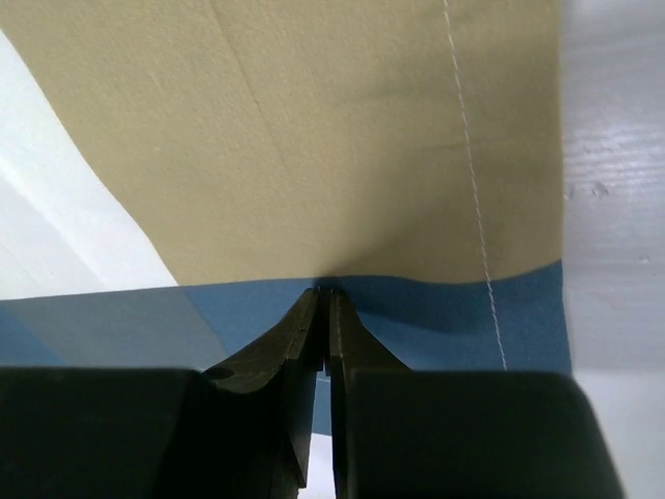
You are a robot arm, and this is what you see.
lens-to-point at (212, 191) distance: 130 mm
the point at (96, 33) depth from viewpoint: 107 mm
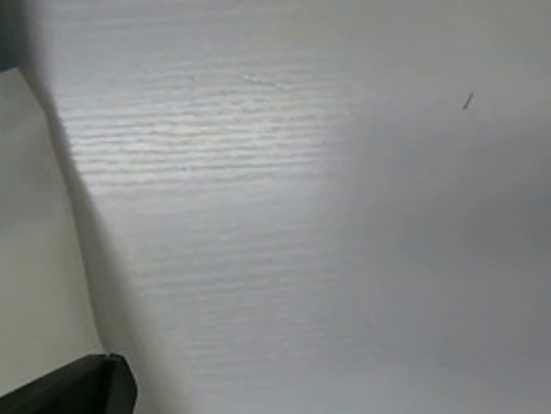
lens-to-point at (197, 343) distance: 310 mm
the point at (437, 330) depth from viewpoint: 292 mm
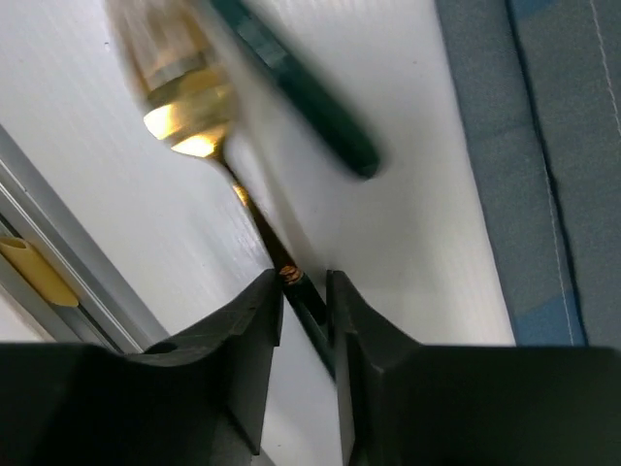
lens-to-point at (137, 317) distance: 168 mm
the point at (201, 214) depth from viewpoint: 141 mm
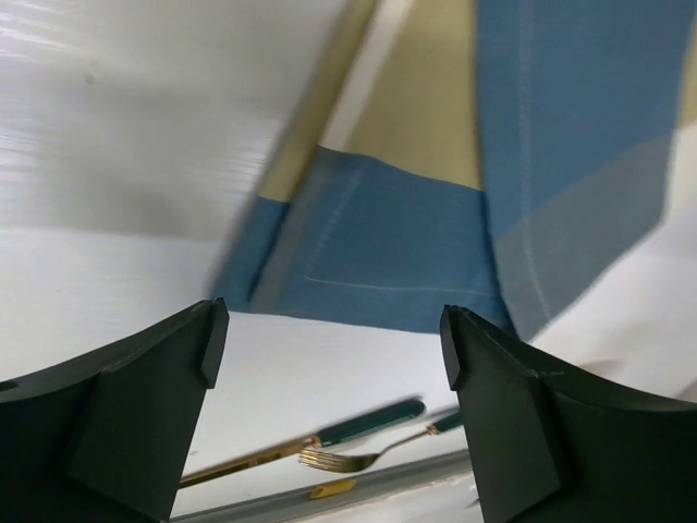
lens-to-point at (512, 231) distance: 224 mm
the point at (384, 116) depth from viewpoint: 154 mm
